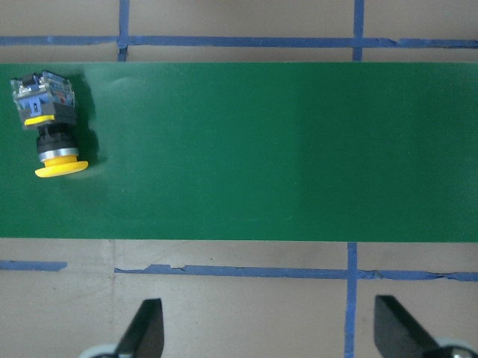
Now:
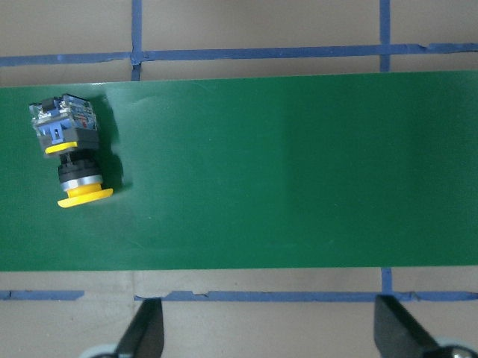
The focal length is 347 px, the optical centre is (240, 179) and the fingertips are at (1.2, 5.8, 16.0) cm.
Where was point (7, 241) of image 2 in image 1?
out of view
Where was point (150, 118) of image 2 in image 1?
[126, 97]
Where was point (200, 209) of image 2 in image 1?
[170, 183]
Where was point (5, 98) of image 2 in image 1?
out of view
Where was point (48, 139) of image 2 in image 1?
[27, 112]
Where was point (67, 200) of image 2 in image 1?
[44, 169]
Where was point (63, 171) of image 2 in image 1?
[41, 142]
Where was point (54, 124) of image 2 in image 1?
[33, 98]
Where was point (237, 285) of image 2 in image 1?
[212, 260]
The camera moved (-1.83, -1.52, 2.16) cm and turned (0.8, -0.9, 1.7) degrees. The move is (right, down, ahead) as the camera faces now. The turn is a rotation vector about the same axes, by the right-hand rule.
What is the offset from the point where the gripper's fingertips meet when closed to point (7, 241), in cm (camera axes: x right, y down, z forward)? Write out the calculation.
In image 1: out of view, so can't triangulate
Estimated depth ≈ 28.0 cm
Right of the camera = (x − centre x) × depth / focal length = (7 − 240) × 28.0 / 347 = -18.8 cm
Down from the camera = (y − centre y) × depth / focal length = (241 − 179) × 28.0 / 347 = 5.0 cm
Offset = (right, down, depth) − fingertips = (-18.8, 5.0, 28.0) − (1.2, 5.8, 16.0) = (-20.0, -0.8, 12.0) cm
Would closing now pinch that exact spot? no
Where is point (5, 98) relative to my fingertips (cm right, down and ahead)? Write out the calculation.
In image 1: out of view, so can't triangulate
Estimated depth ≈ 28.0 cm
Right of the camera = (x − centre x) × depth / focal length = (5 − 240) × 28.0 / 347 = -19.0 cm
Down from the camera = (y − centre y) × depth / focal length = (98 − 179) × 28.0 / 347 = -6.5 cm
Offset = (right, down, depth) − fingertips = (-19.0, -6.5, 28.0) − (1.2, 5.8, 16.0) = (-20.2, -12.3, 12.0) cm
Would closing now pinch that exact spot? no
